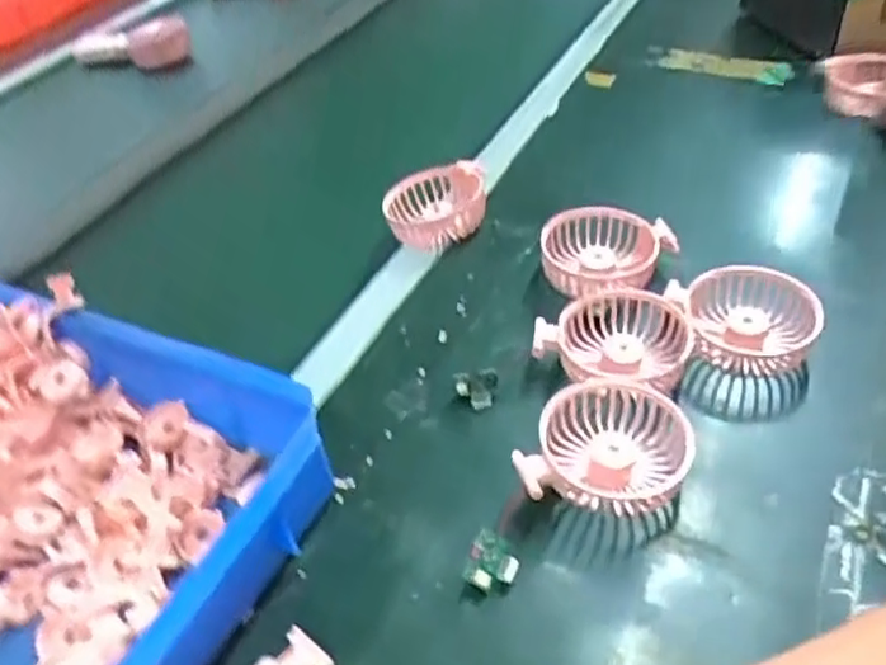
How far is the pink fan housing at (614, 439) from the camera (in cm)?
49.9
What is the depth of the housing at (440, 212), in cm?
71.8
